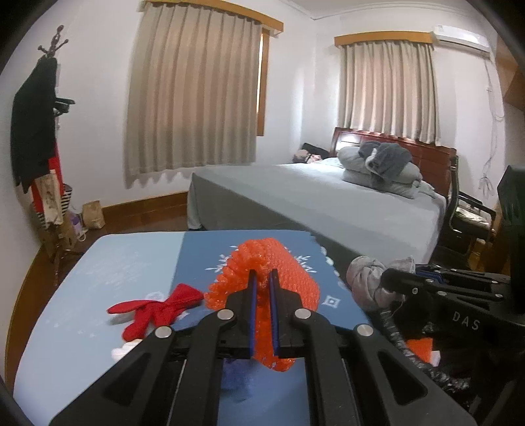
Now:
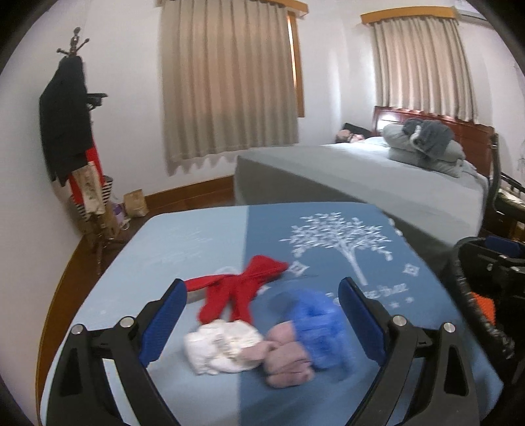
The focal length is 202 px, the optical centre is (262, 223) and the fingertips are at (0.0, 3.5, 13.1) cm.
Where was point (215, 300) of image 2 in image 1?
[138, 323]
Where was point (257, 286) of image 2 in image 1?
[176, 313]
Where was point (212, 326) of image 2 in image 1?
[132, 344]
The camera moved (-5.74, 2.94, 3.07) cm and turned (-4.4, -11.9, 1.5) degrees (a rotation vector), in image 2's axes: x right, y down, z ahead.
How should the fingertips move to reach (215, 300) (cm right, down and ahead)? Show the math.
In image 1: (138, 323)
Lens distortion: too large to triangulate
Depth ≈ 19.8 cm
Right of the camera ≈ -5.0 cm
Down from the camera ≈ 8.2 cm
Offset = (right, down, depth) - fingertips = (-5.0, 8.2, 19.8) - (0.0, 3.5, 13.1) = (-5.0, 4.7, 6.7) cm
Is that point where the fingertips would close? no
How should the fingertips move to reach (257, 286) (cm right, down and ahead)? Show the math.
In image 1: (176, 313)
Lens distortion: too large to triangulate
Depth ≈ 24.2 cm
Right of the camera ≈ -0.7 cm
Down from the camera ≈ 7.8 cm
Offset = (right, down, depth) - fingertips = (-0.7, 7.8, 24.2) - (0.0, 3.5, 13.1) = (-0.7, 4.3, 11.1) cm
Is that point where the fingertips would close? no
